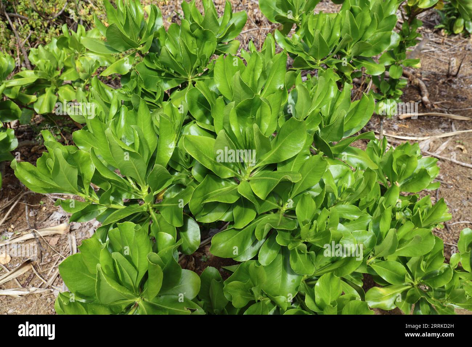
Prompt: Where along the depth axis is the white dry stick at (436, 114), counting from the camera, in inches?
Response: 58.5 in or so.

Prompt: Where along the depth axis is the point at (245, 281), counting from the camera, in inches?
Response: 29.7 in or so.

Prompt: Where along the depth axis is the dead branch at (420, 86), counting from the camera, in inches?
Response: 62.7 in or so.

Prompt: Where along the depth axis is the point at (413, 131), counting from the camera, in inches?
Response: 58.0 in or so.

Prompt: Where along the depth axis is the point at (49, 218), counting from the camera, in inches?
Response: 48.3 in or so.

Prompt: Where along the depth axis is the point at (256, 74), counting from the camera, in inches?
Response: 30.9 in or so.

